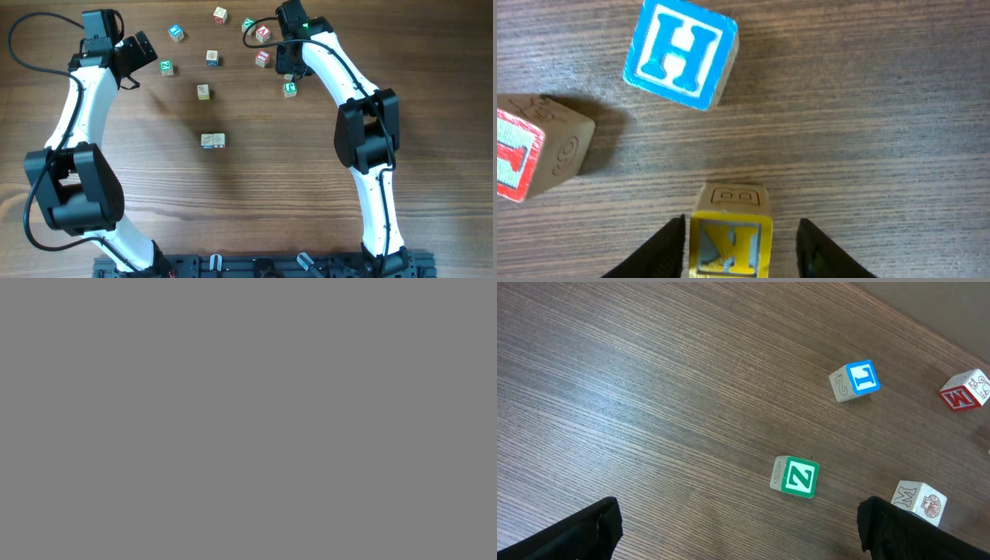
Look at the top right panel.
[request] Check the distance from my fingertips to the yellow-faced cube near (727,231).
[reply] 0.4 in
